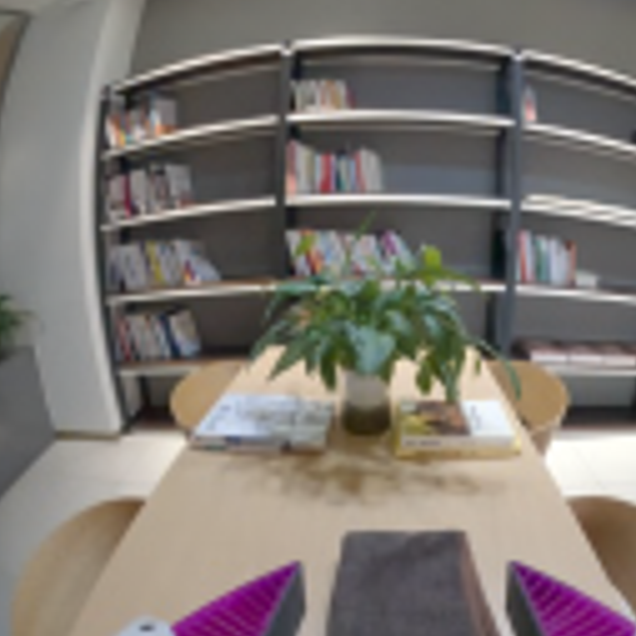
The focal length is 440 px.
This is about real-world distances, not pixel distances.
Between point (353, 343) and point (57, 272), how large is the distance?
2.23 m

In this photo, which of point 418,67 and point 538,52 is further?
point 418,67

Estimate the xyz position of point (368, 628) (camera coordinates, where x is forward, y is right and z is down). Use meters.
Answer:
(0.351, 0.038, 0.301)

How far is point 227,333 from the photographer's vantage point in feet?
8.39

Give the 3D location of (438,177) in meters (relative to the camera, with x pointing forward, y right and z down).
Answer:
(2.162, 0.591, -0.754)

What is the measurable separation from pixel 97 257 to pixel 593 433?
9.889 feet

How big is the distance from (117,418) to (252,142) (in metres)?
1.75

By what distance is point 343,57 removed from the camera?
6.637 feet

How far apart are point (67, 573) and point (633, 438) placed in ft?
8.88

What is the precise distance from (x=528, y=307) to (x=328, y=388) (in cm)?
196.4

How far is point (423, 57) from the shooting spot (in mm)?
1956

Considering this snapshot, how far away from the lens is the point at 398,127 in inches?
82.86

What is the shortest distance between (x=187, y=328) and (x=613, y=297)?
2.33m

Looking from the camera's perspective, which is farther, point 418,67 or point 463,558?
point 418,67

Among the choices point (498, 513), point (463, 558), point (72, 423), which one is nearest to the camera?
point (463, 558)

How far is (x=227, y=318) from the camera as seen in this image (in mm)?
2533

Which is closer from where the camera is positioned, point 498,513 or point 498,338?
point 498,513

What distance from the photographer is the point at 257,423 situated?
83.0cm

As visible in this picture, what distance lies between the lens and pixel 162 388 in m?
2.76

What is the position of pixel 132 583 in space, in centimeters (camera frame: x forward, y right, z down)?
(47.2, -27.0, 33.3)

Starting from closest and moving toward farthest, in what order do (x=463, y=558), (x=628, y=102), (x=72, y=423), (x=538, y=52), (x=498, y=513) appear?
(x=463, y=558)
(x=498, y=513)
(x=538, y=52)
(x=628, y=102)
(x=72, y=423)

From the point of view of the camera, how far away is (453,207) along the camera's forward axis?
2207 mm

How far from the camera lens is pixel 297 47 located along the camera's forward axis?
184.7 cm
